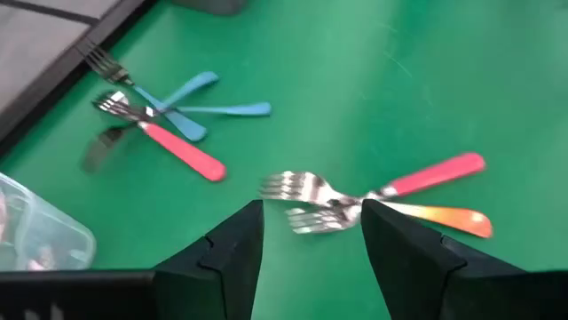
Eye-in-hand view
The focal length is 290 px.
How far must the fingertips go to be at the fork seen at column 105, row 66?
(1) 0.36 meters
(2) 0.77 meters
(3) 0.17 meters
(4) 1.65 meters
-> 1
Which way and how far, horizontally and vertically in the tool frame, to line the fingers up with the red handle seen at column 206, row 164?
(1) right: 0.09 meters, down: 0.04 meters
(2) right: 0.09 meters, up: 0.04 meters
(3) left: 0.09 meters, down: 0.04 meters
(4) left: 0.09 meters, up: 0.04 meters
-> 3
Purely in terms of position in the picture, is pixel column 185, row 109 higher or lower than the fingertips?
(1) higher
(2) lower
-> 1
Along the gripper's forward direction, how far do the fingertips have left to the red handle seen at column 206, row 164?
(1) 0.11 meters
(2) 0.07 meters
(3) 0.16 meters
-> 3
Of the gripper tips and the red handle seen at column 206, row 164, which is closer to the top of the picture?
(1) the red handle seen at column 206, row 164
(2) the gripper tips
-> 1
